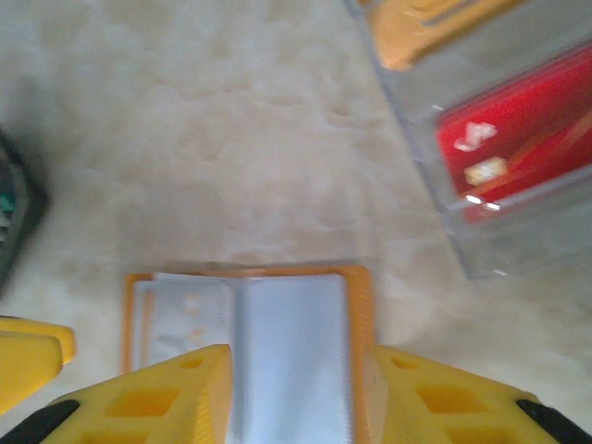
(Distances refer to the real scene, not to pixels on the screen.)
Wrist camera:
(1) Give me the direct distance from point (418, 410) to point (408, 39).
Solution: 3.9 inches
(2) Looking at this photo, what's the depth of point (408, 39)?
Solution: 4.2 inches
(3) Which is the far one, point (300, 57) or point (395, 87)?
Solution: Point (300, 57)
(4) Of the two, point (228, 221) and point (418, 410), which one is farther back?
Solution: Point (228, 221)
